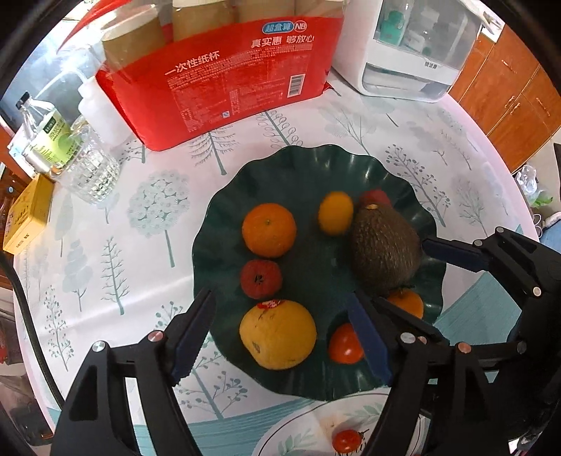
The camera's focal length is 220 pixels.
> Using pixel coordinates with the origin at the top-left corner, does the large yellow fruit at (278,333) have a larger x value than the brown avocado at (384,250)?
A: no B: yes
A
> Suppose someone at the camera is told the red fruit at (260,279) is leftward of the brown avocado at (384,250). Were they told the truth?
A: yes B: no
A
